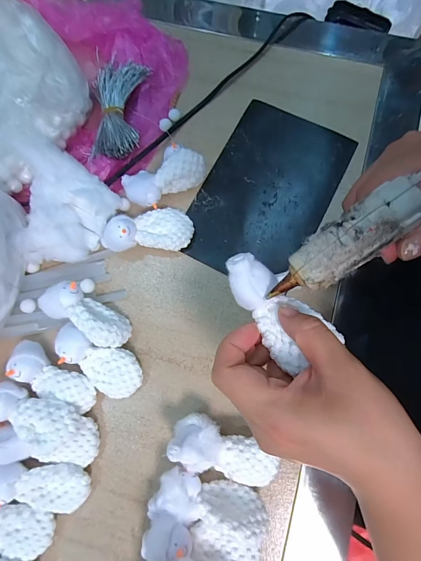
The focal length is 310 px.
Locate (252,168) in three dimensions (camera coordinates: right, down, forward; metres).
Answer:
(0.045, -0.120, 0.335)

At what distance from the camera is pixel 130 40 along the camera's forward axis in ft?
1.156

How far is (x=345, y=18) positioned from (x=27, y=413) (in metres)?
0.765

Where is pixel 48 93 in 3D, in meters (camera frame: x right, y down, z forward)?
(-0.140, -0.161, 0.269)

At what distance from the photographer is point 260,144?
34.2 cm

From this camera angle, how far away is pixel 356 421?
0.152m

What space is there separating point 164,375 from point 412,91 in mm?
411

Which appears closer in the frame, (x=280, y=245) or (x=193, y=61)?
(x=280, y=245)

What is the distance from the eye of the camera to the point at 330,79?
0.361 meters

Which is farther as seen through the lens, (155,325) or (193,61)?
(193,61)

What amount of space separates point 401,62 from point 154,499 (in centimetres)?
52.0

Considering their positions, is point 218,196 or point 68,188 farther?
point 218,196

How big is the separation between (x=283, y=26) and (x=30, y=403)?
48.7cm

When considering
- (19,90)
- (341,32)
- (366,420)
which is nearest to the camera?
(366,420)

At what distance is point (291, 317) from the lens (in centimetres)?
19.1

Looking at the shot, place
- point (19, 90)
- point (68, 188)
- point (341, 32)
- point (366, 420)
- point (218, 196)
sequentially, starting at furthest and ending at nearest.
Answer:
point (341, 32) → point (218, 196) → point (68, 188) → point (19, 90) → point (366, 420)

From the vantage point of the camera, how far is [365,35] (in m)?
0.370

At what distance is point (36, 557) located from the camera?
0.249 meters

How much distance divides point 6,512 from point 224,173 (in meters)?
0.362

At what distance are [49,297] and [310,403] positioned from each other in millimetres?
235

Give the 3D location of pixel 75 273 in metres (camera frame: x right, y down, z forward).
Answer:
(-0.135, -0.007, 0.311)

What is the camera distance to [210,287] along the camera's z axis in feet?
1.012

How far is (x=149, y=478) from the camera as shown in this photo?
0.271 meters
